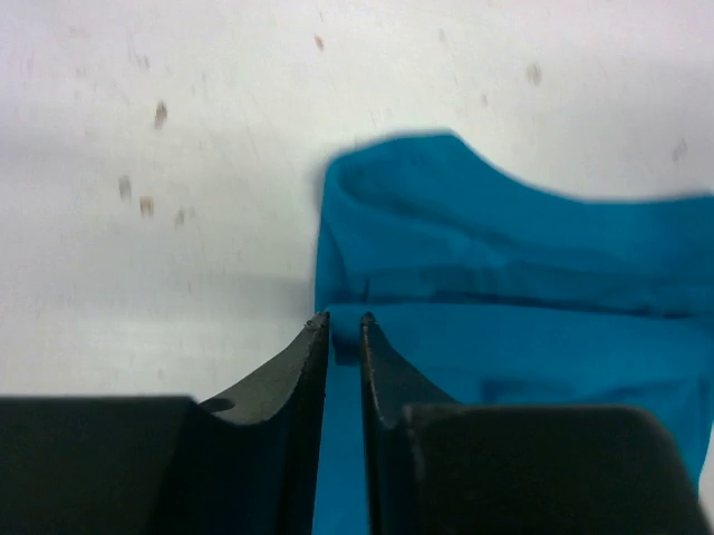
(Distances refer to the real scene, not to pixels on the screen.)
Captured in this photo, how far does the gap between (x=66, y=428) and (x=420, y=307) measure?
6.62 inches

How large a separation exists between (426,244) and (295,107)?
0.268ft

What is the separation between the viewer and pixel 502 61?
0.197m

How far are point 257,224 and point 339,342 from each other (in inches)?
2.48

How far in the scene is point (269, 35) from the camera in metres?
0.178

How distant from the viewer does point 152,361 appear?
0.194 meters

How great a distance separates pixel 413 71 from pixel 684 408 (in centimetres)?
21.4

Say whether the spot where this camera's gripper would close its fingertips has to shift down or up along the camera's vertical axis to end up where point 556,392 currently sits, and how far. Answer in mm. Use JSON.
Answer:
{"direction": "down", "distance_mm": 33}

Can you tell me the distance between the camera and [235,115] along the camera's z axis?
181mm

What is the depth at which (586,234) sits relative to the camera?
8.24 inches

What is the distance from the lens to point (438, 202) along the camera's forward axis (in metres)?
0.194

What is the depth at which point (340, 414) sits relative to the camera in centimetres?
19.3

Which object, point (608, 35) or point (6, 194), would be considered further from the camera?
point (608, 35)

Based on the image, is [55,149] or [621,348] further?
[621,348]

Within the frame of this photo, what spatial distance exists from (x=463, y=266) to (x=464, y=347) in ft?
0.120

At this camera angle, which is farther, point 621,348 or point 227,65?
point 621,348

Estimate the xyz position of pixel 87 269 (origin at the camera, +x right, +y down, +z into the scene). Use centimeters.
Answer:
(-11.7, -0.1, 18.2)

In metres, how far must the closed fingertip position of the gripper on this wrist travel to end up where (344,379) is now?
0.048

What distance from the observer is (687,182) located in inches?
8.94

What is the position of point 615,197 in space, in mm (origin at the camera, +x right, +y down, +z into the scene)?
(129, -38, 221)

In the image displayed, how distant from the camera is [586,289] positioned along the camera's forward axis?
0.688 ft

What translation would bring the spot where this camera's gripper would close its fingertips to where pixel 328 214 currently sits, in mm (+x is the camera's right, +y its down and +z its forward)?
(-7, -49, 38)

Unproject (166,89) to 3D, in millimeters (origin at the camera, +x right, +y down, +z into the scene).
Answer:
(-80, -74, 175)

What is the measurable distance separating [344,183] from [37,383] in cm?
15.9

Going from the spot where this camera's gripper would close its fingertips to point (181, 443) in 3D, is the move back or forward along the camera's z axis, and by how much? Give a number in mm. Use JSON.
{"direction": "back", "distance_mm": 113}
